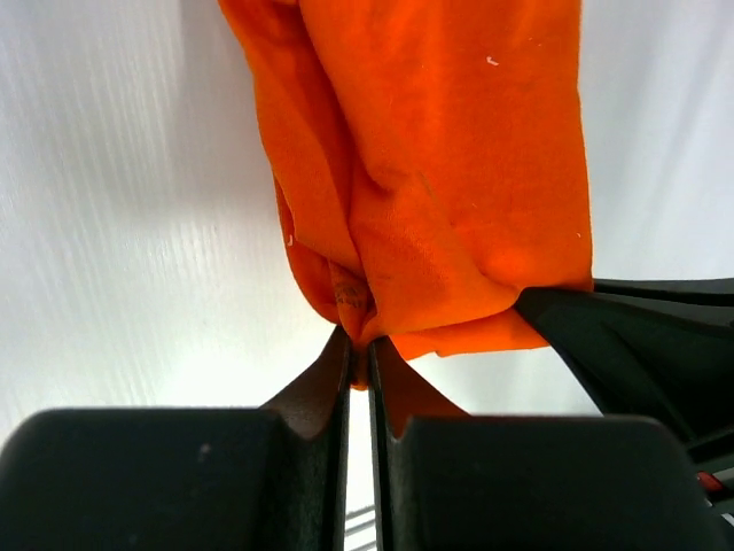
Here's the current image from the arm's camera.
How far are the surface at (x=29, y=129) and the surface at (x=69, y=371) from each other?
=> Close to 103 mm.
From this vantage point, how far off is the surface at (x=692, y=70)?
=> Roughly 270 mm.
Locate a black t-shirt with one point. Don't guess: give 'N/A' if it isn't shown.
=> N/A
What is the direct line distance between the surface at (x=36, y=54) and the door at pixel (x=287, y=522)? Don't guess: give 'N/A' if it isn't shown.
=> N/A
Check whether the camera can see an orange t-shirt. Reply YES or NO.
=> YES.
